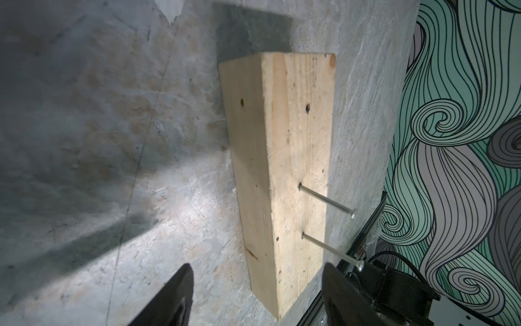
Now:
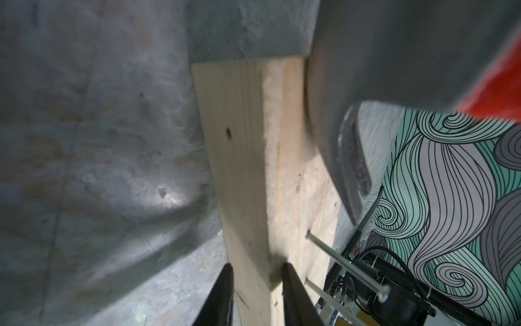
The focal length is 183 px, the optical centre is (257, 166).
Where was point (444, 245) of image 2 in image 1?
[453, 249]
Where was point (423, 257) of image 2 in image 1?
[434, 263]
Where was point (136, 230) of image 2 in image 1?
[181, 169]
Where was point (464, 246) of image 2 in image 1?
[473, 249]
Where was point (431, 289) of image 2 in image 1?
[447, 298]
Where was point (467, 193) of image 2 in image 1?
[468, 194]
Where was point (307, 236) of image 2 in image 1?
[299, 187]
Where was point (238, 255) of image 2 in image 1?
[248, 203]
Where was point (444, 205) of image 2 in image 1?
[448, 207]
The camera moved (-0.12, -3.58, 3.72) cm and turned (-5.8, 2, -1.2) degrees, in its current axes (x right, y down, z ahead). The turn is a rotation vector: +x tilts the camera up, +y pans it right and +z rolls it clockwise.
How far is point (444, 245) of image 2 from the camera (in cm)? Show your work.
In image 1: (453, 249)
Lens distortion: small
With the camera's turn undone = (453, 249) rotated by (5.8, -2, 1.2) degrees = (431, 229)
Disparity in y = 229 - 245 = -16 px
Pixels from centre = 229 - 166 = 63 px
Depth = (focal length * move down - pixels from centre * move ahead) / disparity = (183 * (-3.58) - 63 * 3.72) / (-16) = (-655.14 - 234.36) / (-16) = -889.5 / (-16) = 55.6 cm
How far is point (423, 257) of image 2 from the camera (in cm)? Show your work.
In image 1: (434, 263)
Lens distortion: small, but non-square pixels can throw off triangulation
Estimated depth: about 61.4 cm
